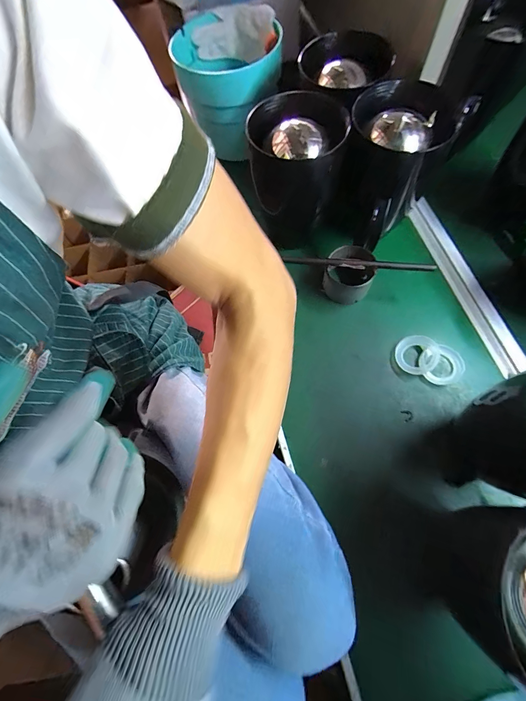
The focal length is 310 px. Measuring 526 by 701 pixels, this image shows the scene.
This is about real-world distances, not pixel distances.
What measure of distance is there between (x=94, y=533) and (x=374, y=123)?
517mm

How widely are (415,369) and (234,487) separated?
346 millimetres

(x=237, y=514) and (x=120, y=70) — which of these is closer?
(x=120, y=70)

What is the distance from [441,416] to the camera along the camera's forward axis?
0.422 m

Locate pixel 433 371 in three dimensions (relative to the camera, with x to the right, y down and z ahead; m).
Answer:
(0.245, 0.030, 0.442)

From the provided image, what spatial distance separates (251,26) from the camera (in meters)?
0.555

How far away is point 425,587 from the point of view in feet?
1.153

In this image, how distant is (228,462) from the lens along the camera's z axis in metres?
0.203

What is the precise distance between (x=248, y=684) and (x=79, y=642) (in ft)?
0.531

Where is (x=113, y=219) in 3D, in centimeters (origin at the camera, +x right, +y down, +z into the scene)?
(-7.9, -6.9, 16.1)

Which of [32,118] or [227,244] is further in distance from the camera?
[227,244]

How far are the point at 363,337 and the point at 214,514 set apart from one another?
0.363 metres

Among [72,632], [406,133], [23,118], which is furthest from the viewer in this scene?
[406,133]

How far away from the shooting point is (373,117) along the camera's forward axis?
0.401 m

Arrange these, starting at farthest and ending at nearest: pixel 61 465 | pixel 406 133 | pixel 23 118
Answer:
pixel 406 133
pixel 61 465
pixel 23 118

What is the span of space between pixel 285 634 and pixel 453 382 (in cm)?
36.9

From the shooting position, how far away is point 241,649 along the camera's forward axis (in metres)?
0.255

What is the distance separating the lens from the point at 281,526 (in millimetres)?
274

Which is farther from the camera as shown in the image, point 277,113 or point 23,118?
point 277,113

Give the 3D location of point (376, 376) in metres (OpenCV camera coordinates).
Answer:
(0.170, 0.039, 0.459)

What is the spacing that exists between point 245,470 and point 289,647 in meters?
0.156

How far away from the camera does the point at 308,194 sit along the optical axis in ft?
1.622

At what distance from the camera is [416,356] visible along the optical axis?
45.3cm
